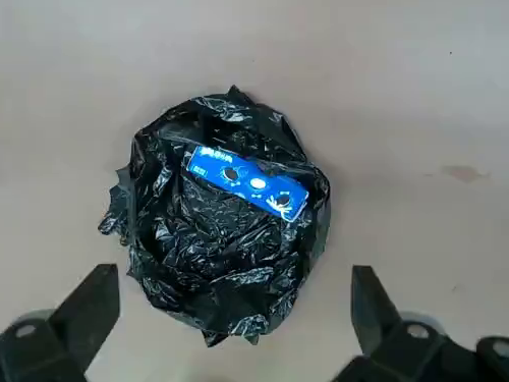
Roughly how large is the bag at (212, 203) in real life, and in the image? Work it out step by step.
Actual size ≈ 36.1 cm
Edge pixels: (153, 121), (290, 311)
Size in the image = √((290 − 153)² + (311 − 121)²) = 234 px
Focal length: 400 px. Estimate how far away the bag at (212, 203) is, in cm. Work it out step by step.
Distance from the camera = focal length × actual size ÷ size in the image = 400 × 36.1 ÷ 234 = 61.7 cm
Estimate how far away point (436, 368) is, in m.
0.087
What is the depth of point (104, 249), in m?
0.657
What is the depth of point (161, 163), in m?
0.601
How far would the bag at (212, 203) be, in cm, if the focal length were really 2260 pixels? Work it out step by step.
Distance from the camera = focal length × actual size ÷ size in the image = 2260 × 36.1 ÷ 234 = 348.7 cm
